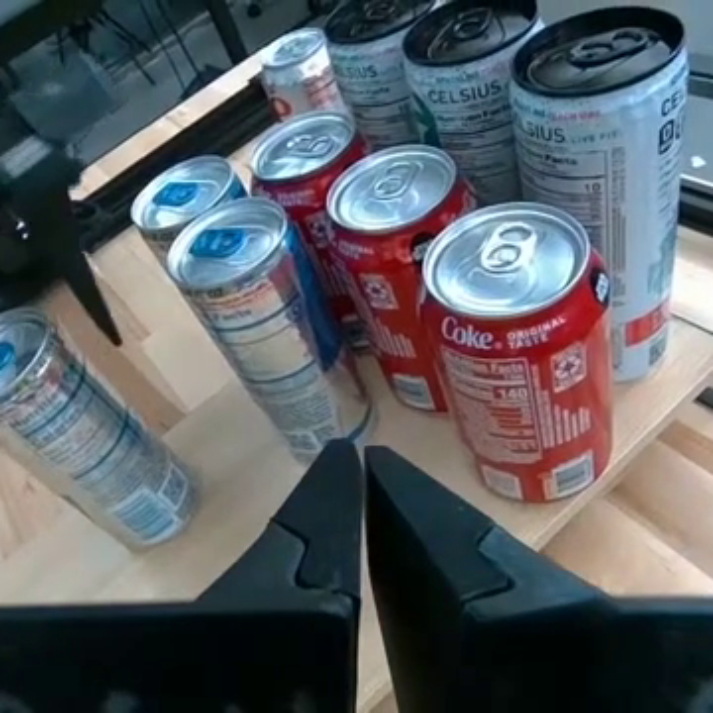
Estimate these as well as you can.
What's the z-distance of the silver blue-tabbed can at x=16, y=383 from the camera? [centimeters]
It's roughly 25.0 cm from the lens.
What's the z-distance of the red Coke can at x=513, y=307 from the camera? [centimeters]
It's roughly 20.1 cm from the lens.
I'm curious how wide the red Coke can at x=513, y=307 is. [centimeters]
The red Coke can at x=513, y=307: about 5.8 cm.
